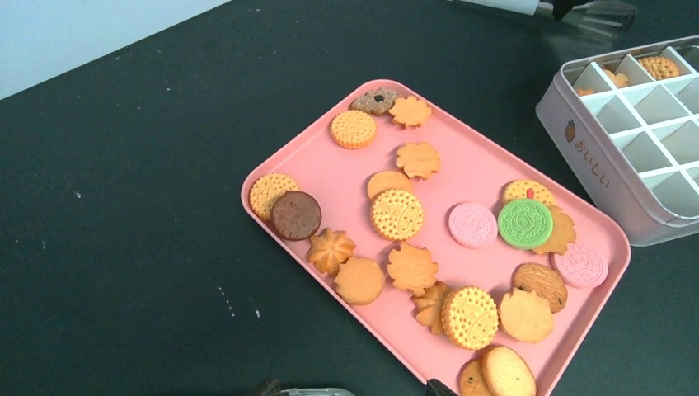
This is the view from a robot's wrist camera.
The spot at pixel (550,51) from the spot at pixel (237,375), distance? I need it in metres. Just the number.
0.491

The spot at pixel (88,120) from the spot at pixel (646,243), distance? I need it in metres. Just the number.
0.582

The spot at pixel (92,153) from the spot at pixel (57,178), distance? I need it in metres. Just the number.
0.041

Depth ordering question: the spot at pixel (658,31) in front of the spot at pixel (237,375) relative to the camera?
no

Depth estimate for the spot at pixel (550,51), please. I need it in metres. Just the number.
0.441

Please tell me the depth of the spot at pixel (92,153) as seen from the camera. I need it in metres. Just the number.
0.381

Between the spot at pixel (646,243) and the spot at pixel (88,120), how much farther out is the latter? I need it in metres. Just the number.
0.092

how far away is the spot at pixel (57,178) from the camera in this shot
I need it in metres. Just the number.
0.366

